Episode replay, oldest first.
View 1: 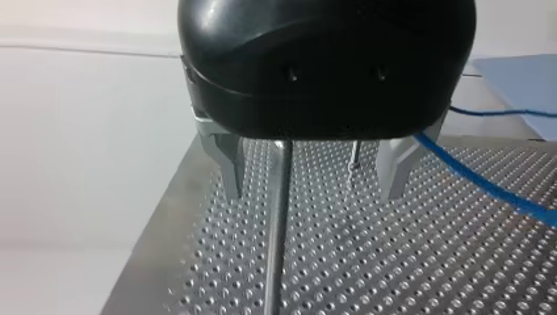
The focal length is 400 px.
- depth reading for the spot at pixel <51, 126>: 47 inches
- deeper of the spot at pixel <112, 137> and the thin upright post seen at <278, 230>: the spot at pixel <112, 137>
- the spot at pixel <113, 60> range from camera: 44 inches
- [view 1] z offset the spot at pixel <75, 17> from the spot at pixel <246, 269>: 28 inches
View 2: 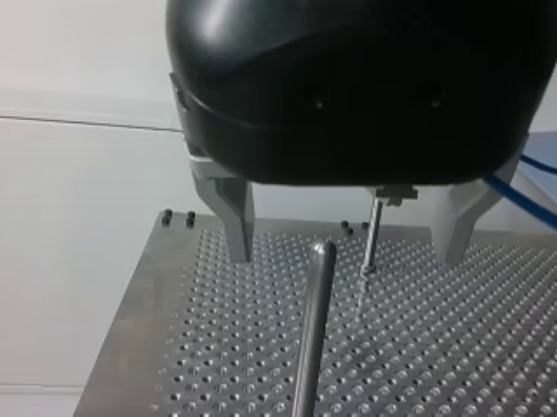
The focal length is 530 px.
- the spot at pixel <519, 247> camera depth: 28 inches
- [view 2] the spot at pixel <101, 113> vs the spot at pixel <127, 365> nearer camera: the spot at pixel <127, 365>
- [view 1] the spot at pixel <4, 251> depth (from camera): 55 inches
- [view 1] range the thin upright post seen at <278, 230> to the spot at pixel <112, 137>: 43 inches
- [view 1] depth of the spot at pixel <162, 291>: 13 inches
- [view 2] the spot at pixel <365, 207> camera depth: 47 inches
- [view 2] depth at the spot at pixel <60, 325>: 50 inches
